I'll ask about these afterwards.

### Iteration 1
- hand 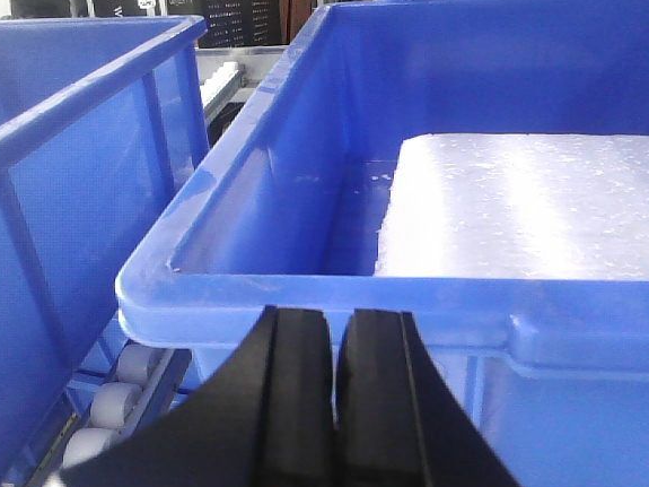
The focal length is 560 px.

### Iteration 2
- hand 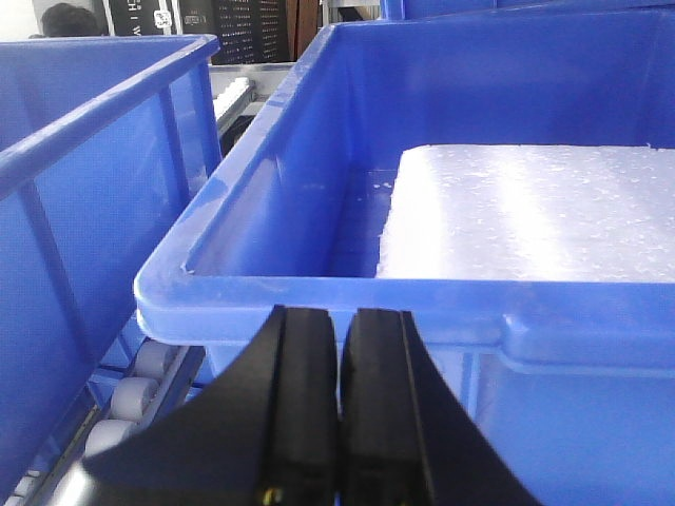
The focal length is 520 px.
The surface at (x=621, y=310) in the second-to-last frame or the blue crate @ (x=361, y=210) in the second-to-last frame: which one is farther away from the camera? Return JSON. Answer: {"value": "blue crate @ (x=361, y=210) in the second-to-last frame"}
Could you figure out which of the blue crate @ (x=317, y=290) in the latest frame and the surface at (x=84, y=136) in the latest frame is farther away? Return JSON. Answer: {"value": "surface at (x=84, y=136) in the latest frame"}
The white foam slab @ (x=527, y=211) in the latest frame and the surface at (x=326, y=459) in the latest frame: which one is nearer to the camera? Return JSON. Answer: {"value": "surface at (x=326, y=459) in the latest frame"}
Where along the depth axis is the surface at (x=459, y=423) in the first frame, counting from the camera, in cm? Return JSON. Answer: {"value_cm": 8.1}
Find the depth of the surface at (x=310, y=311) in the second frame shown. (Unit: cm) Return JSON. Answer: {"value_cm": 11.0}
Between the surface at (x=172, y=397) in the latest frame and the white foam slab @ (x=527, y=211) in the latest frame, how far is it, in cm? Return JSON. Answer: {"value_cm": 28.3}
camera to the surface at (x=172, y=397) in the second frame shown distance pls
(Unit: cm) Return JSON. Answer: {"value_cm": 37.1}
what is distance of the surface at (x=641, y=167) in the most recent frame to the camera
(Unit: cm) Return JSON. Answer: {"value_cm": 41.8}
